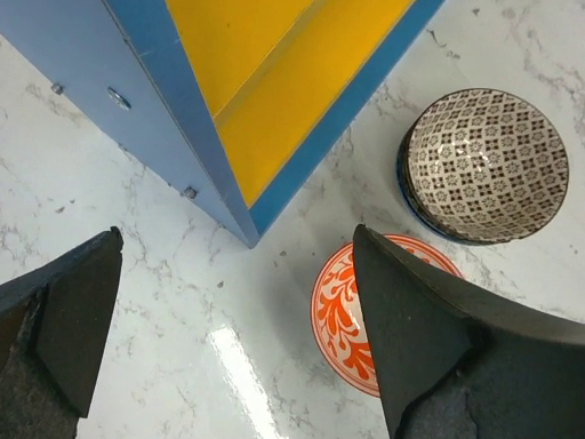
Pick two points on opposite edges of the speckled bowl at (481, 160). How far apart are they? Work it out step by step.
Physical size ~ 11.7 cm
Edges: (482, 89), (482, 244)
Size in pixels = 244 - 89 = 155 px
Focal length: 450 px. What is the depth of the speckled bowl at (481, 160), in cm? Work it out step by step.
Depth = focal length * physical size / size in pixels = 450 * 11.7 / 155 = 34.0 cm
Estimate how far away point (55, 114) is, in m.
0.472
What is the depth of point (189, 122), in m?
0.138
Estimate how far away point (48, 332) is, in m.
0.093
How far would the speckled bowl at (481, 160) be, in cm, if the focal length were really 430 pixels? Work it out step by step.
Depth = focal length * physical size / size in pixels = 430 * 11.7 / 155 = 32.5 cm
